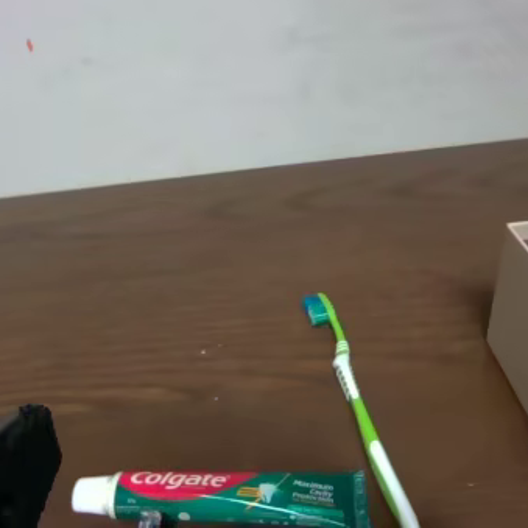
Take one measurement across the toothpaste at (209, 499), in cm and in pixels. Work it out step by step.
Actual span ≈ 14.8 cm
Edges: (72, 499), (365, 499)
Apparent span = 365 - 72 = 293 px
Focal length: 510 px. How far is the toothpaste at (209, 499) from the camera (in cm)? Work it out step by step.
Distance = focal length * actual span / apparent span = 510 * 14.8 / 293 = 25.8 cm
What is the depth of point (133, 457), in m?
0.29
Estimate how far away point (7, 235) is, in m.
0.53
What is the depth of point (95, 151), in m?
0.60
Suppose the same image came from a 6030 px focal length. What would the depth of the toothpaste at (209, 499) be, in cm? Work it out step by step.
Distance = focal length * actual span / apparent span = 6030 * 14.8 / 293 = 304.6 cm
